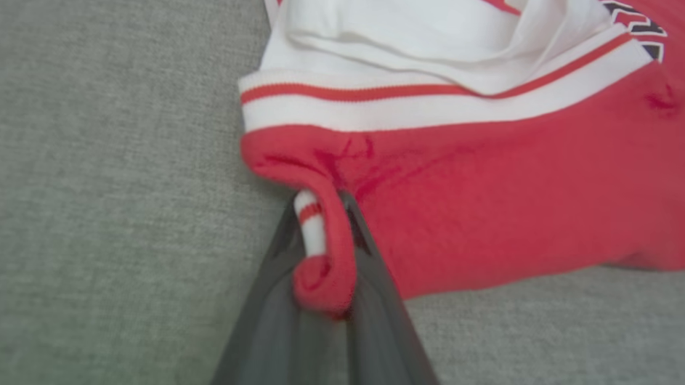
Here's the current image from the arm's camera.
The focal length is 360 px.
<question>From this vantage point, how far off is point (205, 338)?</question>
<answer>8.2cm.</answer>
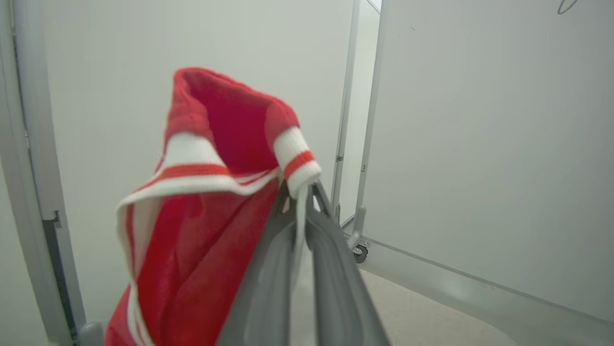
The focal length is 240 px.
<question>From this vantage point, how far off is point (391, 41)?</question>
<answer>83.6cm.</answer>
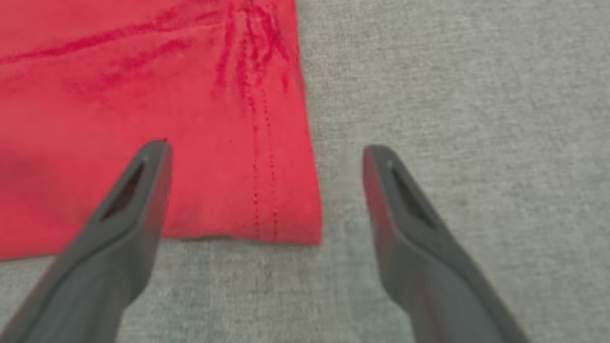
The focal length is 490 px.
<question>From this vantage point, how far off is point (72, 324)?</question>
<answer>6.7cm.</answer>
